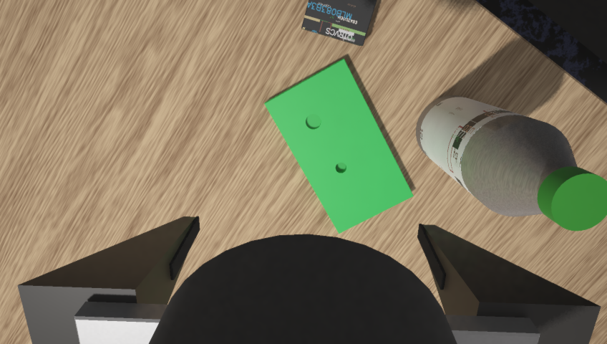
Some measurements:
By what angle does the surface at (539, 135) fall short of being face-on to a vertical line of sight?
65°.
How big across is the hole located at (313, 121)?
1.4 cm.
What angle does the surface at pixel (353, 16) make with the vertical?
90°.
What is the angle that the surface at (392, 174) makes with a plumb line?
90°.
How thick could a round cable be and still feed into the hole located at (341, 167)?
1.0 cm.
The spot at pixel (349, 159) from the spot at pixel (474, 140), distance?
13.6 cm.
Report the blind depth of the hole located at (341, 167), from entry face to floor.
0.6 cm.
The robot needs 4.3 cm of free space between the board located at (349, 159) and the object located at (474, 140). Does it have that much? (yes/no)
No.
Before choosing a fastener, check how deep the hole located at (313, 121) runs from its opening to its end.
0.4 cm.
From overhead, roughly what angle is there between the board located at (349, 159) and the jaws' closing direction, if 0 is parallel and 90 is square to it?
60°.
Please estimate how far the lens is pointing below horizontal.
74°.
